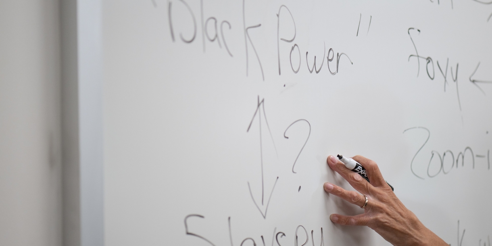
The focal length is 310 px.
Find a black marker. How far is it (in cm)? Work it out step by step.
Pixel: (356, 167)
Opposite edges: (336, 155), (393, 190)
Size in pixels = sqrt((393 - 336)**2 + (190 - 155)**2) = 67 px
True size ~ 10.5 cm
Distance from the camera = focal length * true size / size in pixels = 310 * 10.5 / 67 = 48.6 cm
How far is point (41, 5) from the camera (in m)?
0.33
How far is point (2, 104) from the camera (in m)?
0.31
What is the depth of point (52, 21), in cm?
33.3
